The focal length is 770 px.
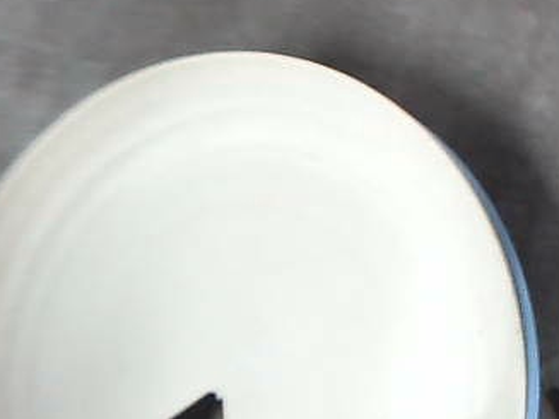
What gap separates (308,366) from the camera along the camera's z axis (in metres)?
0.242

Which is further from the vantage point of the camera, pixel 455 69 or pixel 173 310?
pixel 173 310

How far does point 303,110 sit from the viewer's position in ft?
0.830

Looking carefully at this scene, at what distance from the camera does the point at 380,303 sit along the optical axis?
23.4 centimetres

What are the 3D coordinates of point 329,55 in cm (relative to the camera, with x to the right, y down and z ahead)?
(1.8, -5.6, 28.1)

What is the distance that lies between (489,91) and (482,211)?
59mm

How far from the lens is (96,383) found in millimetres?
286

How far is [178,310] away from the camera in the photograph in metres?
0.276

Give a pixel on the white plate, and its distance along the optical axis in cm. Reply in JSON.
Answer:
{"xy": [247, 320], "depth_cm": 26.0}

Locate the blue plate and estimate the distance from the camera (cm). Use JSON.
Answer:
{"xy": [522, 339], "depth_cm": 18.9}

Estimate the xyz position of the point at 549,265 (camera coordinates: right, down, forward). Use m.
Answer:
(0.079, 0.016, 0.217)

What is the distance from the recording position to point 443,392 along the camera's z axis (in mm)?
215

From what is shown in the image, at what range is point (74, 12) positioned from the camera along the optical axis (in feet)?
1.177

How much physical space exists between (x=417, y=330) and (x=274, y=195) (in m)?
0.073

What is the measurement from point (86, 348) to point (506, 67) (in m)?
0.180

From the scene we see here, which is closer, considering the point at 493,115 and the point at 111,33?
the point at 493,115

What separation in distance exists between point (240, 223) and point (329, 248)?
0.038 meters

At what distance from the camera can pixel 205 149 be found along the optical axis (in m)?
0.279

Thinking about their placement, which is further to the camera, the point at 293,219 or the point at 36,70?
the point at 36,70
